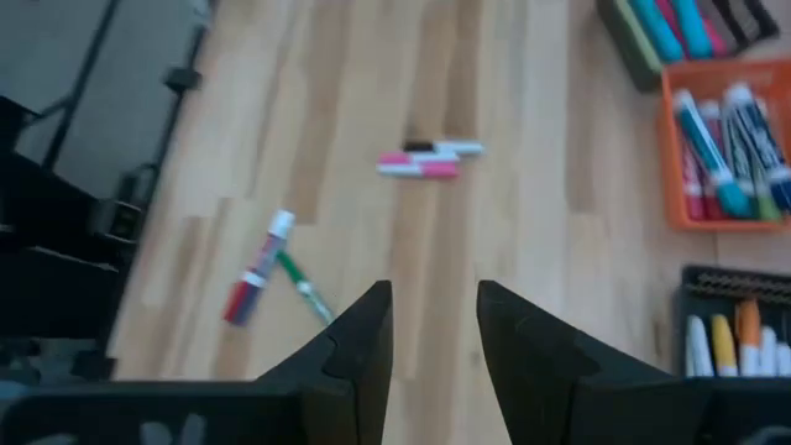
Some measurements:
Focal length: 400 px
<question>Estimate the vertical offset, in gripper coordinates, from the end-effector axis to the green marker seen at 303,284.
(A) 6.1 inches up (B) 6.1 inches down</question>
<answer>B</answer>
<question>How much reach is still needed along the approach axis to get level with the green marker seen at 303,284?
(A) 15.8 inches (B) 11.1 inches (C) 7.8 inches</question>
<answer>B</answer>
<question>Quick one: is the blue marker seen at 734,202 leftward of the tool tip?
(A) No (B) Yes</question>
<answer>A</answer>
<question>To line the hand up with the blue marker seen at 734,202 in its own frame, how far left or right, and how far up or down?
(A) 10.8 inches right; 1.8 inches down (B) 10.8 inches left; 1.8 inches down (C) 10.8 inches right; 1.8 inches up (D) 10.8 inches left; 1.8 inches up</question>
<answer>A</answer>
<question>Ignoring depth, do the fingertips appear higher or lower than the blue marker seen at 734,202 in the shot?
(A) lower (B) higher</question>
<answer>A</answer>
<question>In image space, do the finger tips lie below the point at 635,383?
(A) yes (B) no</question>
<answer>B</answer>
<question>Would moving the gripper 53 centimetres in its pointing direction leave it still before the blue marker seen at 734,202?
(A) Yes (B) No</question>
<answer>B</answer>
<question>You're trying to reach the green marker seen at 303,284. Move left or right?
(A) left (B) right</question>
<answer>A</answer>
